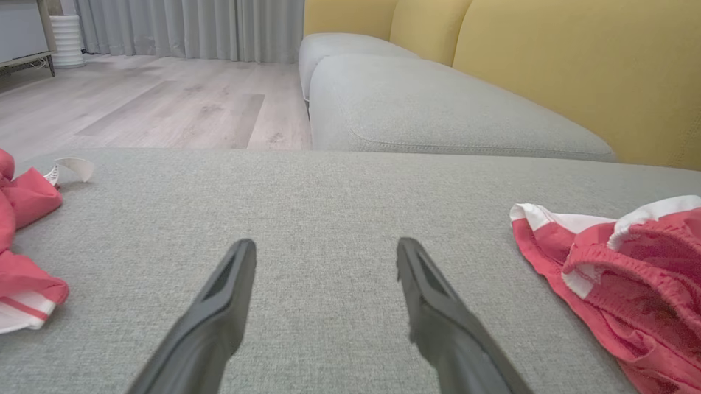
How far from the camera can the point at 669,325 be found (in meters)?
0.192

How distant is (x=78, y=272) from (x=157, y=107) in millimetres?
1937

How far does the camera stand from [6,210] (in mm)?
222

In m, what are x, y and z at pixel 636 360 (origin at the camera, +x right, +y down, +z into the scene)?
(0.145, 0.083, 0.182)

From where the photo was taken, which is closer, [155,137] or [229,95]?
[155,137]

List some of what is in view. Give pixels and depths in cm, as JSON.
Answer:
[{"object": "open pairs", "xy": [324, 248], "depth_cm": 25.3}]

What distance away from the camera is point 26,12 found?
2.060 m

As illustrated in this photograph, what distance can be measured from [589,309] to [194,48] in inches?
152.76

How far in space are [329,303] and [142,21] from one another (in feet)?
12.986

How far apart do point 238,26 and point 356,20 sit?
133.4 cm

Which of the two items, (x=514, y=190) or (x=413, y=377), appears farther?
(x=514, y=190)

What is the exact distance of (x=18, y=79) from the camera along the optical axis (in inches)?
86.04

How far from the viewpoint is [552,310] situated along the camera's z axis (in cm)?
22.3

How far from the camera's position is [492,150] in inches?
26.38

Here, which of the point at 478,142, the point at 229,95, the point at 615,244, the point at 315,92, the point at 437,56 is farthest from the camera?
the point at 229,95

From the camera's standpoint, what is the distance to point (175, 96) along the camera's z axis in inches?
83.61

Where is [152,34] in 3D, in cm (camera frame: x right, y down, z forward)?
(-185.3, -152.2, 330.4)

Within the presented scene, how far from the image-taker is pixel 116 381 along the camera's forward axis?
6.09 inches
